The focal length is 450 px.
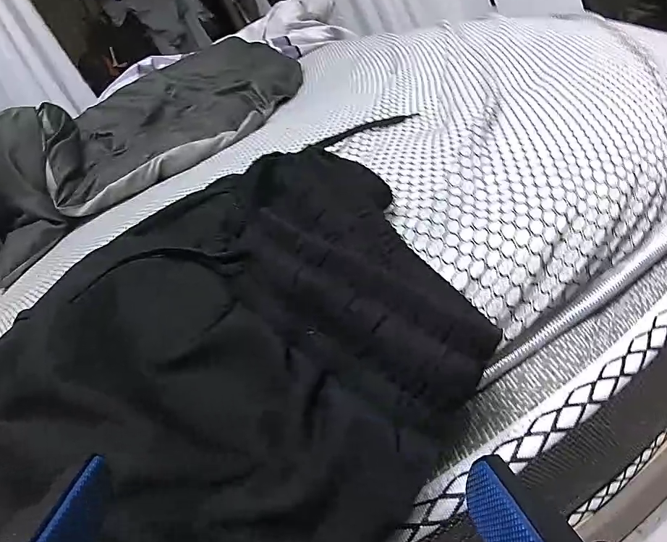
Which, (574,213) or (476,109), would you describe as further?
(476,109)

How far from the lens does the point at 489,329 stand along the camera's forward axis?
0.488 ft

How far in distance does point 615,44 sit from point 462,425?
1.335 feet

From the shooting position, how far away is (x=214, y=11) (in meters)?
3.12

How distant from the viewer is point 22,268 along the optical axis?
0.70 metres

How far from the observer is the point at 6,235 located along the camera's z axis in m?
0.78

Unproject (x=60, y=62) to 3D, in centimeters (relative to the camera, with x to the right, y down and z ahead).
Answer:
(-107.7, -91.5, 144.8)

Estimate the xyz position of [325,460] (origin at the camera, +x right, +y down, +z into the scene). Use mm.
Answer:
(-2, 65, 144)

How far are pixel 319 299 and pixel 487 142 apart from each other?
0.18 meters

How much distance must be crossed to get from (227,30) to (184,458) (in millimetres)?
3757

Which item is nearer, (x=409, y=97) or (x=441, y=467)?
(x=441, y=467)

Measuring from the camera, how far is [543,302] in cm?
19.1

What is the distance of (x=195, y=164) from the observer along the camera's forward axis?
2.382 feet

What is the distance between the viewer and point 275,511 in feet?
0.45

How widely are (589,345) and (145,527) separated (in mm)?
213

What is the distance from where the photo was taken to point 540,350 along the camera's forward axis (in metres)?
0.20

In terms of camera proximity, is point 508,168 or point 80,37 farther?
point 80,37
